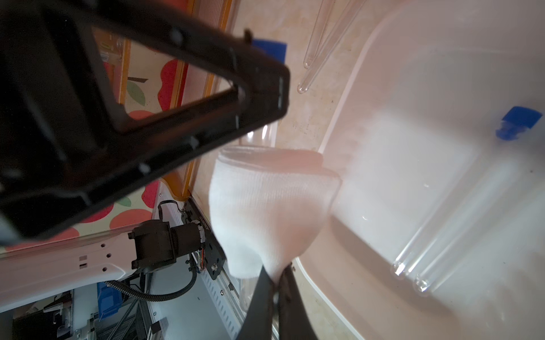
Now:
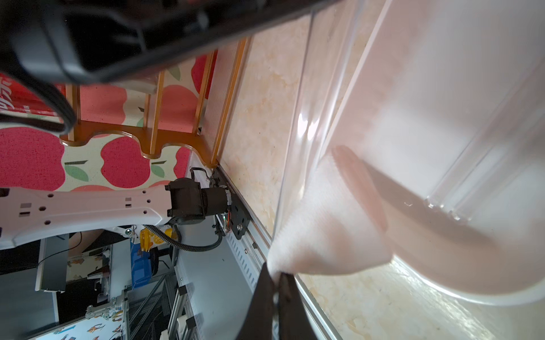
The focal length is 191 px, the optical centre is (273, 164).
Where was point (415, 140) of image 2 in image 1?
[381, 205]
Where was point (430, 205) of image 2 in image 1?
[397, 271]
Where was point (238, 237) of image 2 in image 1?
[214, 277]
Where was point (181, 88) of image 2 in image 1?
[147, 113]
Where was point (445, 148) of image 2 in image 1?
[408, 218]
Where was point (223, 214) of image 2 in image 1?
[197, 252]
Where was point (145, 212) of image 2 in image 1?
[104, 269]
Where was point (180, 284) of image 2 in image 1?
[154, 320]
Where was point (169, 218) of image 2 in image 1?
[133, 270]
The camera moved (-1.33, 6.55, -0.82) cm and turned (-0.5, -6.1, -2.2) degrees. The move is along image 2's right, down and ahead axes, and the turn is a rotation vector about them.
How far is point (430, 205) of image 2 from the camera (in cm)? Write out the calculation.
Same point in image 1: (397, 271)
Lens distortion: small, but non-square pixels can throw off triangulation
Depth by eye ≈ 18.5 cm
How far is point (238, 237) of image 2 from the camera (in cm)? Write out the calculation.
Same point in image 1: (214, 277)
Lens distortion: small, but non-square pixels can throw off triangulation
Depth by eye ≈ 43.8 cm
